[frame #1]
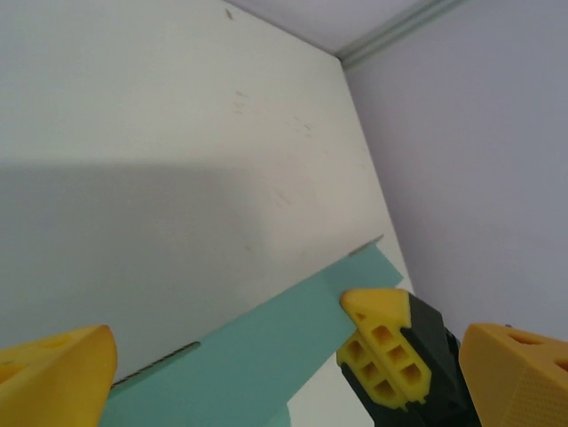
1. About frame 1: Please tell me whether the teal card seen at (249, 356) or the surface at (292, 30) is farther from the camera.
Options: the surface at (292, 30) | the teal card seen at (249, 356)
the surface at (292, 30)
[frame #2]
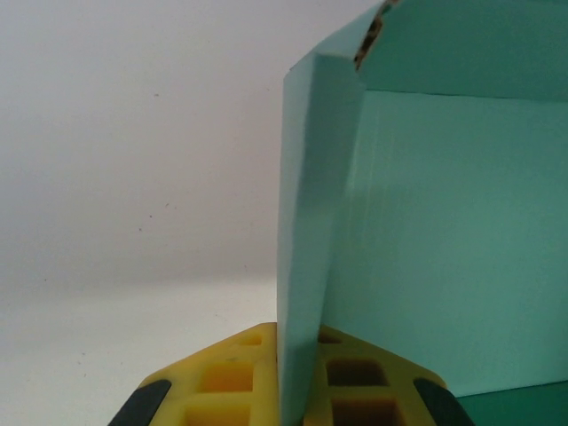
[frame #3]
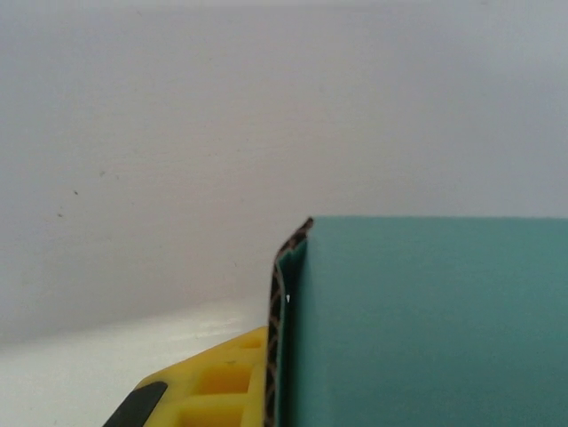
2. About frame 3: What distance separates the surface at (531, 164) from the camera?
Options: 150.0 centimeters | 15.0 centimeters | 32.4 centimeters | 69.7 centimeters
15.0 centimeters
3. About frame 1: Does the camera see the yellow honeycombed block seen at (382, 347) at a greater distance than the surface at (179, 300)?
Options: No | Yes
No
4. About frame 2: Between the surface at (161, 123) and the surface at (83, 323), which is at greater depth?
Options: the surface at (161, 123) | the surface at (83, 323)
the surface at (161, 123)
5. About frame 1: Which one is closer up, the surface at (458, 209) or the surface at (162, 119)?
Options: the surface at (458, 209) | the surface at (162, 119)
the surface at (162, 119)
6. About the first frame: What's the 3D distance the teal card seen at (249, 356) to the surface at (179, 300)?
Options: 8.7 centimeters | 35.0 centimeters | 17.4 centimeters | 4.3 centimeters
17.4 centimeters
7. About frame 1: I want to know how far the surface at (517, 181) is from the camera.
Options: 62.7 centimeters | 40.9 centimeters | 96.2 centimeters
62.7 centimeters
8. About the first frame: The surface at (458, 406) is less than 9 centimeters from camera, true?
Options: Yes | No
No
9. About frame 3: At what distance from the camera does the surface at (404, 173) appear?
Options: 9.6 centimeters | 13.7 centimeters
13.7 centimeters
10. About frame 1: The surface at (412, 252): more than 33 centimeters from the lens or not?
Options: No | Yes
Yes
